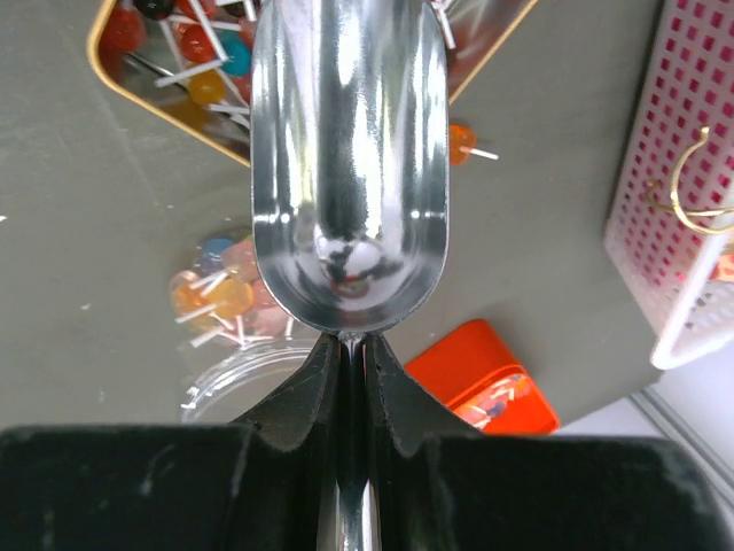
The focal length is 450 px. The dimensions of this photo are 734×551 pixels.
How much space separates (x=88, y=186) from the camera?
203mm

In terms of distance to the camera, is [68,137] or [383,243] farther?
[68,137]

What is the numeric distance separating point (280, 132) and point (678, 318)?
27.7 cm

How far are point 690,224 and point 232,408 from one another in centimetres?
32.1

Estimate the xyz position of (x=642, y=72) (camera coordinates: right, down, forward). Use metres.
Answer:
(0.172, -0.129, 0.277)

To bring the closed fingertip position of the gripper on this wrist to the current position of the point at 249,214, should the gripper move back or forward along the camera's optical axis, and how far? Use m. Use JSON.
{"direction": "forward", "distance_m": 0.093}

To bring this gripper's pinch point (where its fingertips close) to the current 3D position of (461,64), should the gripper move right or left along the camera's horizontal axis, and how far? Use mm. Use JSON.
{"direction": "right", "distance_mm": 43}

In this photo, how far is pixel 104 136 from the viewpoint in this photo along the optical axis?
19.2 centimetres

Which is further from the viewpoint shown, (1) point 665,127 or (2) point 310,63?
(1) point 665,127

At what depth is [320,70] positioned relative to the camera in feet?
0.36

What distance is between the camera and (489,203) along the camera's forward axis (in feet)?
0.99

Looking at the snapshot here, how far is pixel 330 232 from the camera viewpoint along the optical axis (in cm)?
12.1

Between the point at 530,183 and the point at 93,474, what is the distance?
314mm

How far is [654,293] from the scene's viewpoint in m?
0.31

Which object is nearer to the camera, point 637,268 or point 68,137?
point 68,137

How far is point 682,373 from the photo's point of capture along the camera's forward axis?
24.97 inches

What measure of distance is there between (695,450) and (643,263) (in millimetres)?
496

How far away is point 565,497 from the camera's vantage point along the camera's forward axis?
0.03 metres

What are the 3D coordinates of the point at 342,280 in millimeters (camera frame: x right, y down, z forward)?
(-7, 0, 123)

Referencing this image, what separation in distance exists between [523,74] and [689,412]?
0.63 metres

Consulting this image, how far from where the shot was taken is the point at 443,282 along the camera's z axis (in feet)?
1.11

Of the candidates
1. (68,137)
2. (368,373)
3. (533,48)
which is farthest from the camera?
(533,48)

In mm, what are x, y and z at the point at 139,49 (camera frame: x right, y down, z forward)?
(-89, -90, 175)

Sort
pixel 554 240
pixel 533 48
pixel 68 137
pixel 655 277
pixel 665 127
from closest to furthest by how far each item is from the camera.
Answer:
1. pixel 68 137
2. pixel 533 48
3. pixel 665 127
4. pixel 655 277
5. pixel 554 240

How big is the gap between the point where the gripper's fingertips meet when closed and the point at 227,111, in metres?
0.12

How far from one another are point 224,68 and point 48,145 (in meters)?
0.08

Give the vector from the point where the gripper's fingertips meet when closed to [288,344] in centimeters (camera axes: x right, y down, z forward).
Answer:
(-5.1, 2.5, 16.3)
